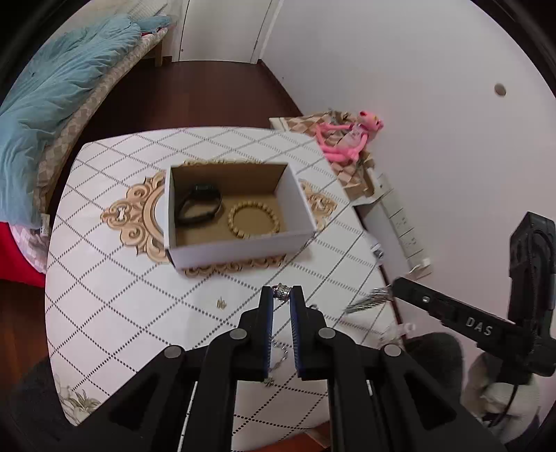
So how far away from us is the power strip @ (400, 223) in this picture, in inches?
About 29.3 in from the camera.
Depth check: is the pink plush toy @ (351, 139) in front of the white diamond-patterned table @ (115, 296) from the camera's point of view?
no
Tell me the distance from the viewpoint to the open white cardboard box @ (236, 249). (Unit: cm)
The depth is 24.7 cm.
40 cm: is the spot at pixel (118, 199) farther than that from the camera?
no
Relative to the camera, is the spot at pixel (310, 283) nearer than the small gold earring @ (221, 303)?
no
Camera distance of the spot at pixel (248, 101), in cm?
I'd estimate 132.2 cm.
